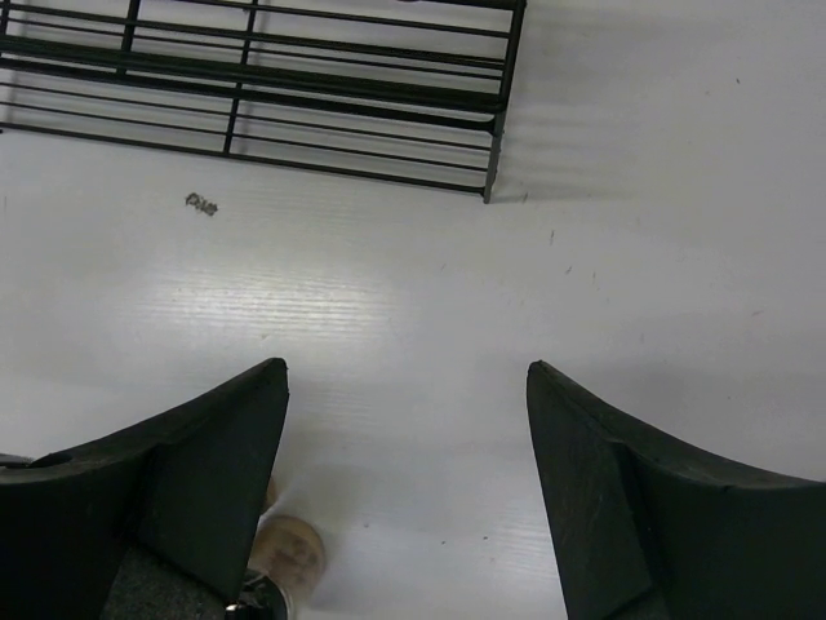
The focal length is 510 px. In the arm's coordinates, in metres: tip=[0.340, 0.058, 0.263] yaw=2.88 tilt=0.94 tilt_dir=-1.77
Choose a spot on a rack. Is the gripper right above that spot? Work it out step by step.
Rack: at (431, 119)
Spot straight below the gripper: (448, 353)
Offset right in the image ≈ -0.012 m
Offset up in the image ≈ 0.182 m
Image right, in the arm's axes = (cos(yaw), sin(yaw)) = (cos(2.88), sin(2.88)) = (-0.966, 0.259)
Image up, in the arm's axes = (-sin(yaw), cos(yaw)) = (-0.259, -0.966)
Move = offset right × image right + offset up × image up = -0.012 × (-0.966, 0.259) + 0.182 × (-0.259, -0.966) = (-0.036, -0.179) m
Goal = tip + move = (0.340, 0.058) + (-0.036, -0.179) = (0.304, -0.121) m
Length of the move = √((-0.036)² + (-0.179)²) = 0.183 m
Lined up (within 0.02 m)? 0.183 ≥ 0.02, so no
